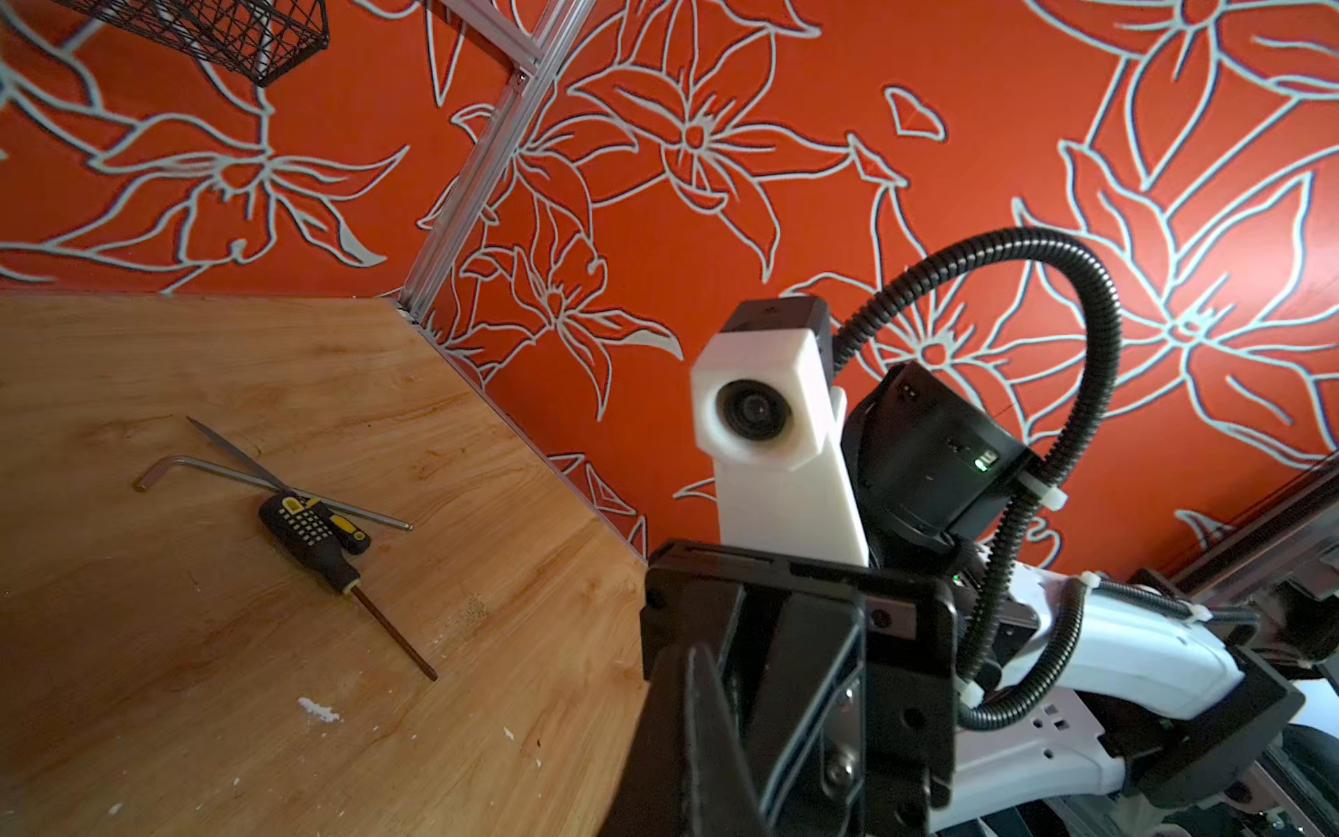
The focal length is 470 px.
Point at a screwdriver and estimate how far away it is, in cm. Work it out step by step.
Pixel: (290, 518)
Opposite edges: (272, 497), (437, 678)
Apparent size = sqrt((437 - 272)^2 + (678 - 497)^2) = 245 px
True size: about 19.1 cm
Depth = focal length * true size / apparent size = 470 * 19.1 / 245 = 36.6 cm
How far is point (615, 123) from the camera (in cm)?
65.2
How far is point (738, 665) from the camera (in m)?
0.136
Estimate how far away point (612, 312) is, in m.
0.702
